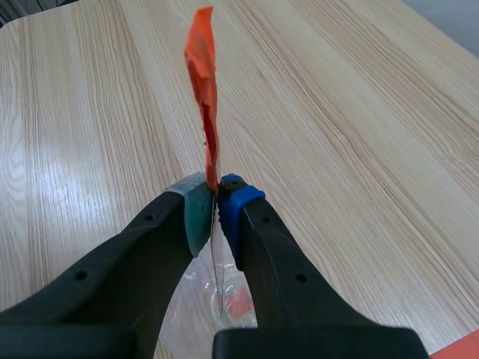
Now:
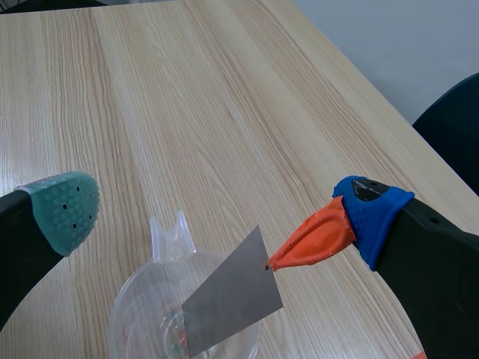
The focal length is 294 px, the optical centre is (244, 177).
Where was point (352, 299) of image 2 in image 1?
[413, 258]
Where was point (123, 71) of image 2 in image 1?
[150, 47]
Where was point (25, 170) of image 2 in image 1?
[71, 154]
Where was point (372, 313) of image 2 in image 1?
[438, 273]
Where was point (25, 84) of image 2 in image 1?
[63, 74]
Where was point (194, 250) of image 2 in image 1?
hidden
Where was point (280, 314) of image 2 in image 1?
[330, 277]
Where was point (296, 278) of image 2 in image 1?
[345, 239]
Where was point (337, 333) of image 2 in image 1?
[397, 294]
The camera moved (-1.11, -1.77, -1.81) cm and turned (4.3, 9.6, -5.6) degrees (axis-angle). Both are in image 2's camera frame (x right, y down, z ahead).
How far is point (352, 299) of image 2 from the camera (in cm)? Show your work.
In image 1: (413, 258)
Lens distortion: small
Without the rotation = (413, 258) rotated by (-4.3, -9.6, 5.6) degrees = (347, 288)
Shift in y = 288 − 299 = -11 px
Pixels from centre = 288 − 177 = 111 px
Depth = (focal length × move down − pixels from centre × move ahead) / shift = (294 × (-1.77) − 111 × (-1.81)) / (-11) = (-520.38 − (-200.91)) / (-11) = -319.47 / (-11) = 29.0 cm
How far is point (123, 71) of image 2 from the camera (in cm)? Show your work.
In image 1: (150, 47)
Lens distortion: small
Without the rotation = (150, 47) rotated by (-4.3, -9.6, 5.6) degrees = (109, 54)
Shift in y = 54 − 71 = -17 px
Pixels from centre = 54 − 177 = -123 px
Depth = (focal length × move down − pixels from centre × move ahead) / shift = (294 × (-1.77) − (-123) × (-1.81)) / (-17) = (-520.38 − 222.63) / (-17) = -743.01 / (-17) = 43.7 cm
